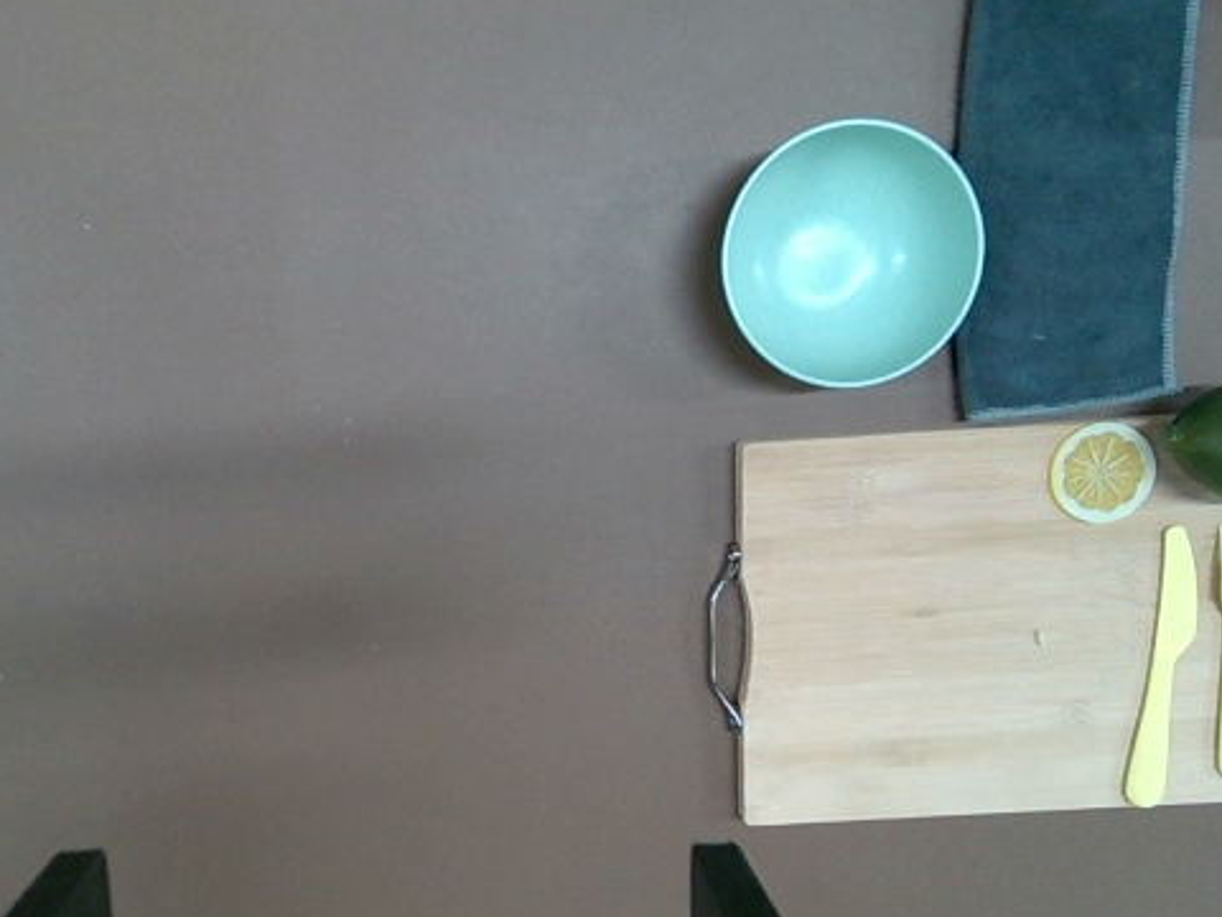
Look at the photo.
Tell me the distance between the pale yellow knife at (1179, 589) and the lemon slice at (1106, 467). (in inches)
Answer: Straight-line distance, the pale yellow knife at (1179, 589) to the lemon slice at (1106, 467): 3.5 inches.
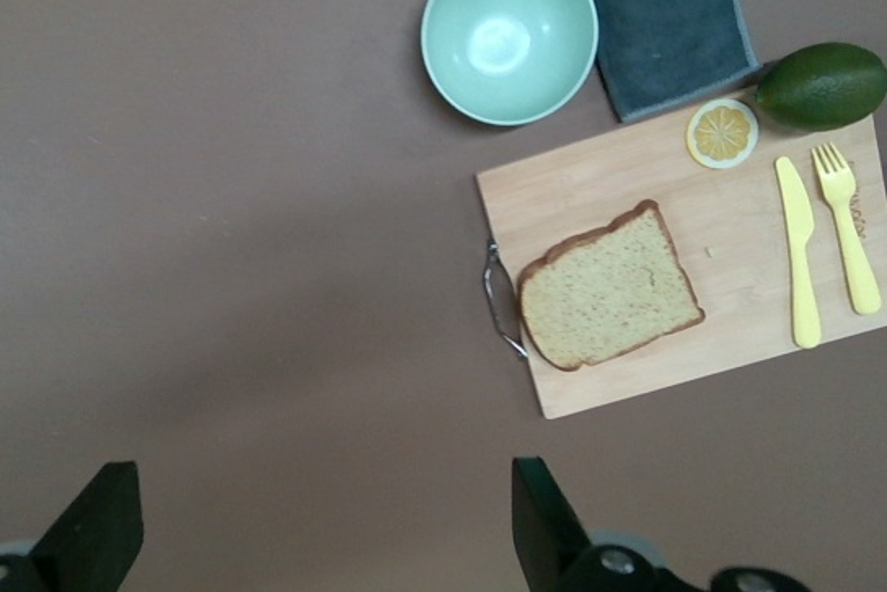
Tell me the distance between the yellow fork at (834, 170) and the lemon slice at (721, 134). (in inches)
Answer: Straight-line distance, the yellow fork at (834, 170) to the lemon slice at (721, 134): 4.0 inches.
